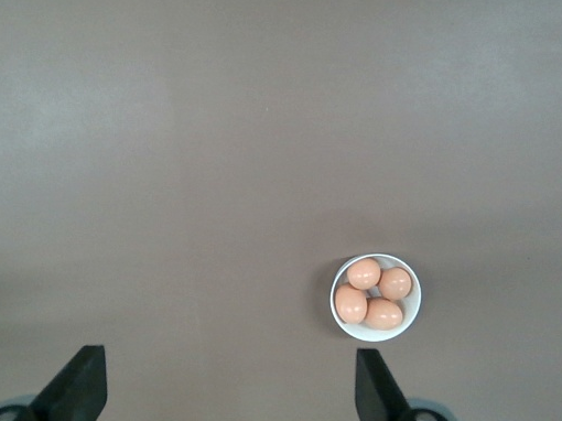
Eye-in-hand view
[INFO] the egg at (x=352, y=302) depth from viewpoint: 54.4 cm
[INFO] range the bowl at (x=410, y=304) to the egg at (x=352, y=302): 7.9 cm
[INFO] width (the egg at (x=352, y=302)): 3.9 cm
